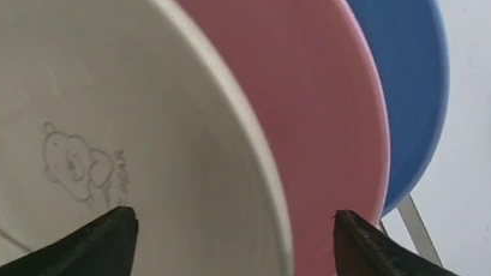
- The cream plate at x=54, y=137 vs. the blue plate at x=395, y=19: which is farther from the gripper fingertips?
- the blue plate
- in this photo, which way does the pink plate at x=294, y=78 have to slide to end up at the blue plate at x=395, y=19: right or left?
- right
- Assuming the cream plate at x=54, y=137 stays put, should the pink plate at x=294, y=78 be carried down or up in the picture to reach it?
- down
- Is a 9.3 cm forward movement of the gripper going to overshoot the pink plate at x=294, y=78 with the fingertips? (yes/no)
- yes
